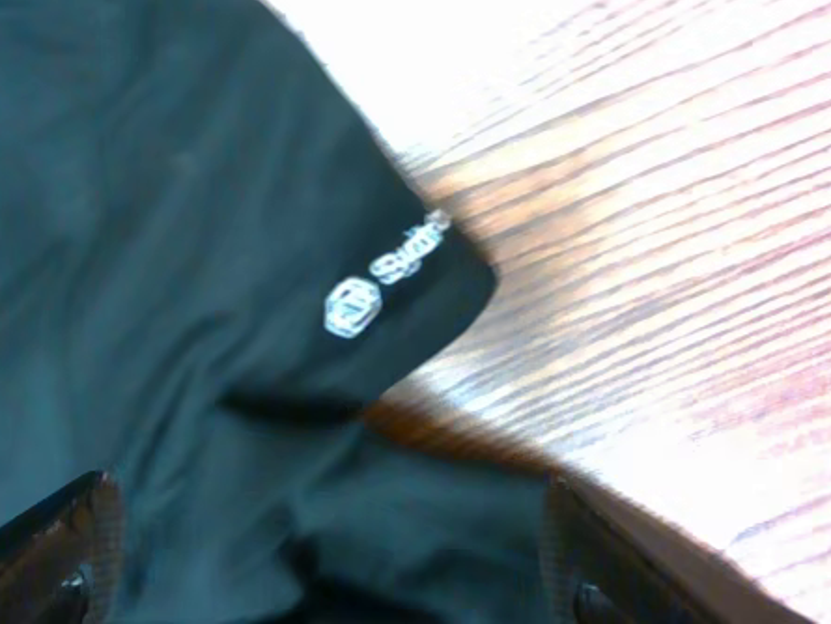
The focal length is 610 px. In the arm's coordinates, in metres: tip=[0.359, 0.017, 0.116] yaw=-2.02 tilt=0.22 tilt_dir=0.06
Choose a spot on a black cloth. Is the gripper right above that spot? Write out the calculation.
Black cloth: at (70, 185)
Where the gripper would land: (369, 303)
Gap right in the image ≈ -0.109 m
Gap up in the image ≈ 0.040 m
Image right, in the arm's axes = (cos(yaw), sin(yaw)) = (cos(-2.02), sin(-2.02)) = (-0.434, -0.901)
Image up, in the arm's axes = (-sin(yaw), cos(yaw)) = (0.901, -0.434)
Move = gap right * image right + gap up * image up = -0.109 * (-0.434, -0.901) + 0.040 * (0.901, -0.434) = (0.083, 0.081) m
Goal = tip + move = (0.359, 0.017) + (0.083, 0.081) = (0.442, 0.098) m
Length of the move = sqrt(0.083^2 + 0.081^2) = 0.116 m
Lined up (within 0.02 m)? 0.116 >= 0.02, so no
